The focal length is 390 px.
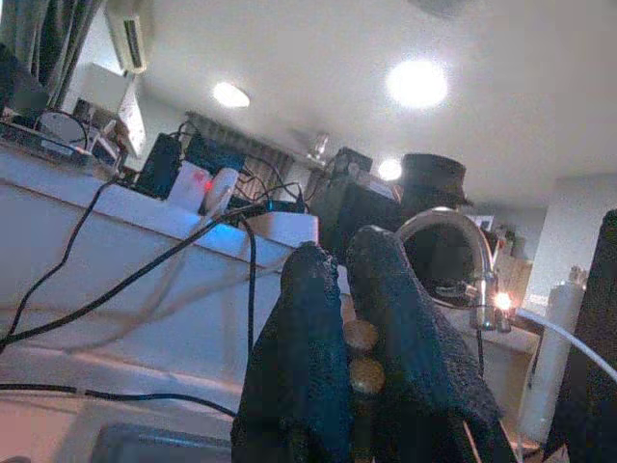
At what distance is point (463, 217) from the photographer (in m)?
0.41

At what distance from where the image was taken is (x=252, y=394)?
6.1 cm

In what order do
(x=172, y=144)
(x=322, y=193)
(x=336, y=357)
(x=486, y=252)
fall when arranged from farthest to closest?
1. (x=322, y=193)
2. (x=172, y=144)
3. (x=486, y=252)
4. (x=336, y=357)

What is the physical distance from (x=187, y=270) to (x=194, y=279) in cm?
1.4

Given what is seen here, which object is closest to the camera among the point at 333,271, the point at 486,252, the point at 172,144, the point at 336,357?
the point at 336,357

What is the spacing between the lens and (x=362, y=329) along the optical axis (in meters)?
0.07

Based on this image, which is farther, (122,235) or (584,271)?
(584,271)

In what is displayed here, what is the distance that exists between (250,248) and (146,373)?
7.80 inches

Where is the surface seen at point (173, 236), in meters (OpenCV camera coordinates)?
(-0.163, 0.002, 0.462)

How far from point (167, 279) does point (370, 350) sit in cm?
44.4

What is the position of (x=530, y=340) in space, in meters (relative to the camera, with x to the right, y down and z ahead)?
(0.388, 0.185, 0.689)

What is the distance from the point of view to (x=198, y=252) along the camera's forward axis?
0.49m

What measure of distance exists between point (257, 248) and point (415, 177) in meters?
0.44

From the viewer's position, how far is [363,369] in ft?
0.22

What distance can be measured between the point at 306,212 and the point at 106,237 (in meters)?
0.24

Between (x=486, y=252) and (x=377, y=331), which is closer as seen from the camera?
(x=377, y=331)

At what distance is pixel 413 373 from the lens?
60mm

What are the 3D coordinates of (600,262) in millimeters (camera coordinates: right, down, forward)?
(416, 40, 560)

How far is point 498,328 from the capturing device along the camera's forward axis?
34.3 centimetres

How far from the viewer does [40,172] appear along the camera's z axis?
41.5 cm

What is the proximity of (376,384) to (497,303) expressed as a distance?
320mm

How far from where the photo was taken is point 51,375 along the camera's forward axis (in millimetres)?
435

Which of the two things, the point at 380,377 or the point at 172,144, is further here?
the point at 172,144
